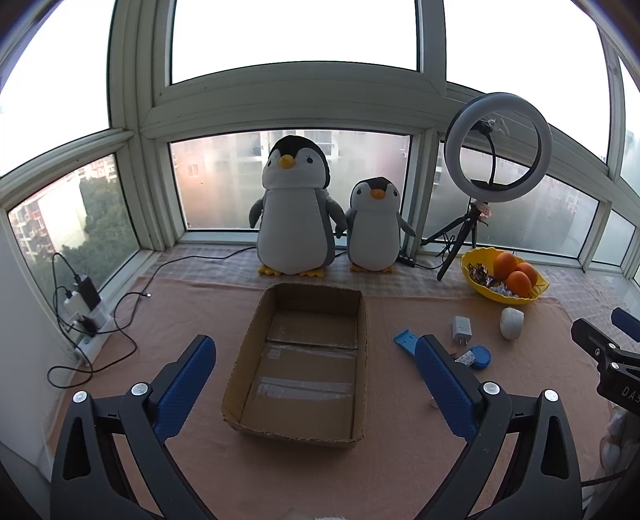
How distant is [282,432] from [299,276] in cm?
34.8

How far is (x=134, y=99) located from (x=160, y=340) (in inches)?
23.11

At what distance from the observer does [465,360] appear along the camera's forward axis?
1.095 ft

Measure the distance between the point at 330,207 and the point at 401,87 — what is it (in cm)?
30.9

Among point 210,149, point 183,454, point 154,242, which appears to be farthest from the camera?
point 154,242

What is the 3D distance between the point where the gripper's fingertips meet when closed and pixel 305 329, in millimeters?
307

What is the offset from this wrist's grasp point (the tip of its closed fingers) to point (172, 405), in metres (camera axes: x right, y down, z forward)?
(-0.049, 0.013, -0.065)

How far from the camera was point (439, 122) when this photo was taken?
411mm

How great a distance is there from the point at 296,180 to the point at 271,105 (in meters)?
0.179

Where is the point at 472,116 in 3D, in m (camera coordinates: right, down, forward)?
(0.262, -0.251, 0.293)

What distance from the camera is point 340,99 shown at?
41.1 cm

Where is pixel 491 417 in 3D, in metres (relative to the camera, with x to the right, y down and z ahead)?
(0.054, 0.046, 0.050)

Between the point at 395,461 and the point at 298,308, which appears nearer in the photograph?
the point at 395,461

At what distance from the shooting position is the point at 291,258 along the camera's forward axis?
0.537 m

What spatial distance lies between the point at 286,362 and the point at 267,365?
0.101ft

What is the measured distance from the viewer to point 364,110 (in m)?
0.425

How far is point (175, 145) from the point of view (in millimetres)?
540

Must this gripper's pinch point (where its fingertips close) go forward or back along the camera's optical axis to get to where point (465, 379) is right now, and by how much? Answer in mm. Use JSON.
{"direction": "back", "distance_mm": 59}

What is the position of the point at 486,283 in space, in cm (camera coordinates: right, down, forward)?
(41.5, 4.1, 49.6)

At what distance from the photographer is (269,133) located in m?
0.524

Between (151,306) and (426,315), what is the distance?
1.940 feet

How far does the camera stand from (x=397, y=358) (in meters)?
0.379

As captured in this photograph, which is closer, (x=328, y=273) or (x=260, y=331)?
(x=260, y=331)

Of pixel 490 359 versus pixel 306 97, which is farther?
pixel 306 97

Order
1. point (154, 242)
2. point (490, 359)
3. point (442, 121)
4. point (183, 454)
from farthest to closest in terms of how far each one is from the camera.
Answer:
point (154, 242) > point (442, 121) > point (490, 359) > point (183, 454)

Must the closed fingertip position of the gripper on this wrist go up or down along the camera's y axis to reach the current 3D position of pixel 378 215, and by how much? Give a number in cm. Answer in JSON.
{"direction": "up", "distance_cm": 14.3}

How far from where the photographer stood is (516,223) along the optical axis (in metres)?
0.585
